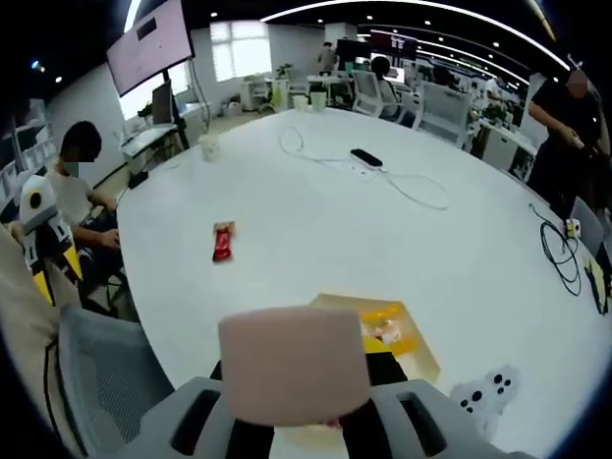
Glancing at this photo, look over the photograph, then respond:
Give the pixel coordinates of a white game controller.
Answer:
(488,390)

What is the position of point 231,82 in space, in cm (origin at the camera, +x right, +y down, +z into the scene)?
(-176.3, -347.8, 375.3)

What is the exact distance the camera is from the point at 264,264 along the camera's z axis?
0.335m

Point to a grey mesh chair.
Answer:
(99, 375)

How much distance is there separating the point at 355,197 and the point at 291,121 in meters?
0.649

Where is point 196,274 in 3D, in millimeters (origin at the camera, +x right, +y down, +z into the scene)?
(-191, 78, 322)

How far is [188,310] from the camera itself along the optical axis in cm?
27.5

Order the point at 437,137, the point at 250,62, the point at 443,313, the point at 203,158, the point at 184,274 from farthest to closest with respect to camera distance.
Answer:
1. the point at 250,62
2. the point at 437,137
3. the point at 203,158
4. the point at 184,274
5. the point at 443,313

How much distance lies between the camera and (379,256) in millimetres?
336

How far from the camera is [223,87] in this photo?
12.217 ft

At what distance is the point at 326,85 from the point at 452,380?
394.8cm

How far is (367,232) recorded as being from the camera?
1.230 feet

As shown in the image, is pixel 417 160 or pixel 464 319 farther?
pixel 417 160

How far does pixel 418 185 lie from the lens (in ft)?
1.591

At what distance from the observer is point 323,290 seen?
0.977ft

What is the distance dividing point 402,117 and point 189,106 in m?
2.665

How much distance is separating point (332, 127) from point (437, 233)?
64.9cm

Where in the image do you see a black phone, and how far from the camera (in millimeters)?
(366, 158), 558 millimeters

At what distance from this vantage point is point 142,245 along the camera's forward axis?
1.237ft

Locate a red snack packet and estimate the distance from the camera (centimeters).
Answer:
[224, 239], 36.0 centimeters

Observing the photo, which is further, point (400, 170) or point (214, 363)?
point (400, 170)
